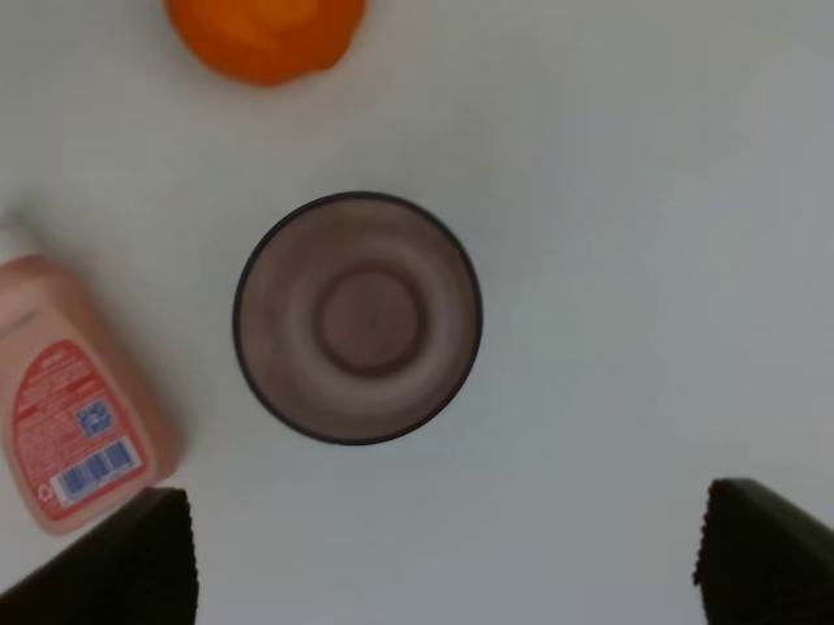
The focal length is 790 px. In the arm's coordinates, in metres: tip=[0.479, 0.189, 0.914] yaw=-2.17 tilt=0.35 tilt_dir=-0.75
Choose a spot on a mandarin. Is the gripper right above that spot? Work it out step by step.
Mandarin: at (267, 31)
Going straight down, the gripper lands at: (411, 401)
Gap right in the picture ≈ -0.046 m
Gap up in the picture ≈ 0.120 m
Picture right, in the arm's axes = (cos(yaw), sin(yaw)) = (cos(-2.17), sin(-2.17)) = (-0.564, -0.826)
Picture up, in the arm's axes = (-sin(yaw), cos(yaw)) = (0.826, -0.564)
Move = gap right * picture right + gap up * picture up = -0.046 * (-0.564, -0.826) + 0.120 * (0.826, -0.564) = (0.125, -0.030) m
Target = tip + move = (0.479, 0.189) + (0.125, -0.030) = (0.604, 0.159) m
Length of the move = sqrt(0.125^2 + (-0.030)^2) = 0.129 m
Lined up (within 0.02 m)? 0.129 >= 0.02, so no
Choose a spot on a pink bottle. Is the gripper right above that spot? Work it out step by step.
Pink bottle: at (72, 417)
Going straight down, the gripper lands at: (411, 401)
Gap right in the picture ≈ -0.117 m
Gap up in the picture ≈ -0.012 m
Picture right, in the arm's axes = (cos(yaw), sin(yaw)) = (cos(-2.17), sin(-2.17)) = (-0.564, -0.826)
Picture up, in the arm's axes = (-sin(yaw), cos(yaw)) = (0.826, -0.564)
Move = gap right * picture right + gap up * picture up = -0.117 * (-0.564, -0.826) + (-0.012) * (0.826, -0.564) = (0.056, 0.103) m
Target = tip + move = (0.479, 0.189) + (0.056, 0.103) = (0.535, 0.292) m
Length of the move = sqrt(0.056^2 + 0.103^2) = 0.117 m
Lined up (within 0.02 m)? 0.117 >= 0.02, so no
